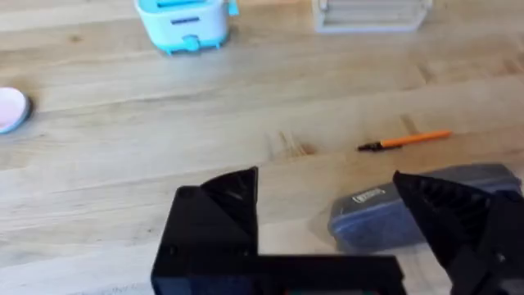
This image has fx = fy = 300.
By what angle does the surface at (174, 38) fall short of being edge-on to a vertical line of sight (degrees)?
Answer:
5 deg.
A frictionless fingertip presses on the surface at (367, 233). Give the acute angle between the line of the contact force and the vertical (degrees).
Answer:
60 deg.
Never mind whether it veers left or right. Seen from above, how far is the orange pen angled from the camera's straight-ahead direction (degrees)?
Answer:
83 deg.
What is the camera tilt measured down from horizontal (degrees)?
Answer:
64 deg.
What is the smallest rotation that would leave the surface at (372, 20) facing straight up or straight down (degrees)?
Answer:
18 deg.
